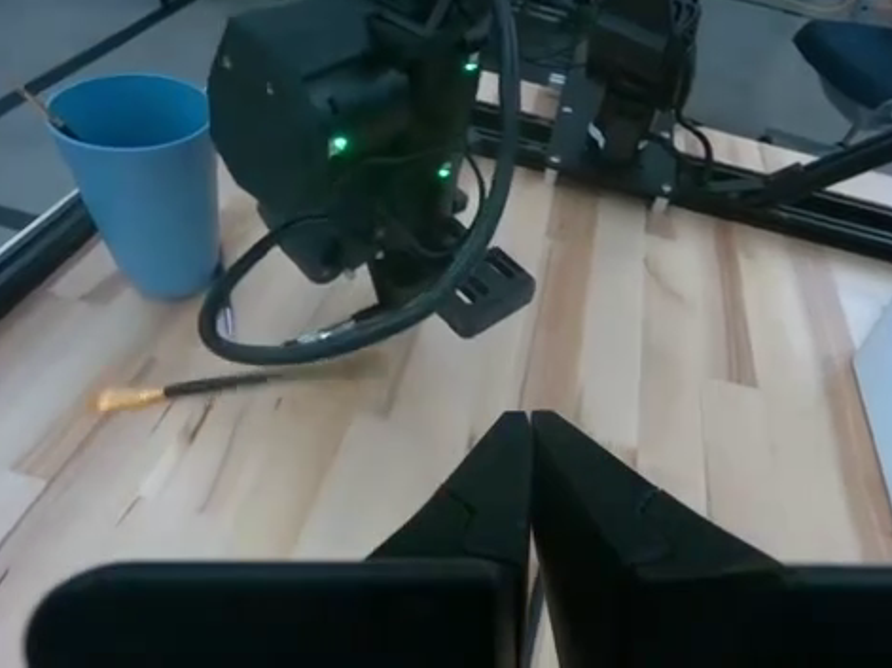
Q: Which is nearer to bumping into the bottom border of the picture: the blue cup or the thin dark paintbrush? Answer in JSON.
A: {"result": "the thin dark paintbrush"}
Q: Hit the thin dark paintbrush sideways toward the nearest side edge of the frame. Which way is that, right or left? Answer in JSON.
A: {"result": "left"}
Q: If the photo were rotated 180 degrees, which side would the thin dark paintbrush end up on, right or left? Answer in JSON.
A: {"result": "right"}
